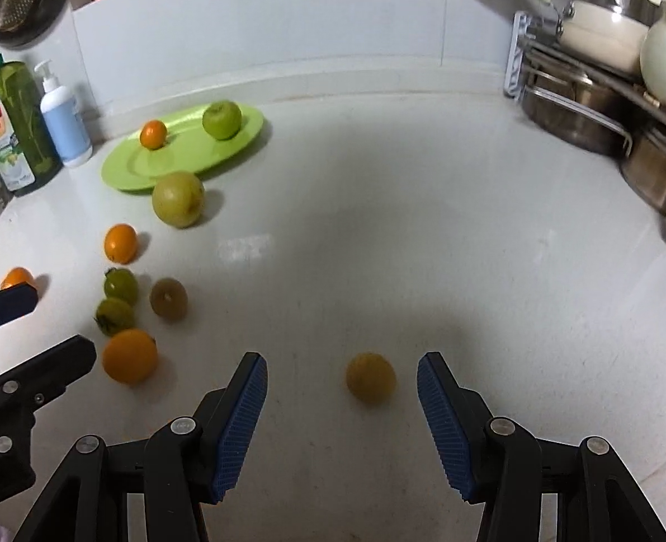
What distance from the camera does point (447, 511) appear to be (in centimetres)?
13.5

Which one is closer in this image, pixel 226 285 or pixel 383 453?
pixel 383 453

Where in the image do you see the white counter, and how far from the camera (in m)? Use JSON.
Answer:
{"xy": [393, 228], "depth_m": 0.277}

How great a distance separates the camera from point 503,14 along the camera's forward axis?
408 millimetres

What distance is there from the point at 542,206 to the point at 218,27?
493mm

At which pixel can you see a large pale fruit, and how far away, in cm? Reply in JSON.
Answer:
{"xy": [178, 199], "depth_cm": 26.3}

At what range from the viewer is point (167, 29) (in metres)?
0.38

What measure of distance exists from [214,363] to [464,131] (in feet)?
1.31

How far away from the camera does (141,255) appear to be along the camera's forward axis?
0.890 ft

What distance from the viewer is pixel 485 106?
473 mm

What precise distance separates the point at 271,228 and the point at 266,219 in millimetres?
13

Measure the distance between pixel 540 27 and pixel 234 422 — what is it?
648 millimetres

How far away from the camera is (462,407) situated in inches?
3.18

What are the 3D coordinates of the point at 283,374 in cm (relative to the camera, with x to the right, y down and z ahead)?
(-2.9, 6.1, 19.5)

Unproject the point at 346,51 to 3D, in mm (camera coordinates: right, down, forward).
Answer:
(19, -340, 457)

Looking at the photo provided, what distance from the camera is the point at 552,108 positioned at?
38.0cm

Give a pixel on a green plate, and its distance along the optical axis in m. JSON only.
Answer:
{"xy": [136, 169], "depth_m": 0.368}

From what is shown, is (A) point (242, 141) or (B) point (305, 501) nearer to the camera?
(B) point (305, 501)

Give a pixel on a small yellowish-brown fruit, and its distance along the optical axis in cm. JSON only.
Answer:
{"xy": [371, 377], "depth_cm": 16.9}

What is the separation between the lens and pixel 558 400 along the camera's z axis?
168 mm

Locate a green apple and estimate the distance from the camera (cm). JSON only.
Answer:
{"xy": [221, 119], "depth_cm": 36.7}

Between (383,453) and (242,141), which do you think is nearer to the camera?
(383,453)
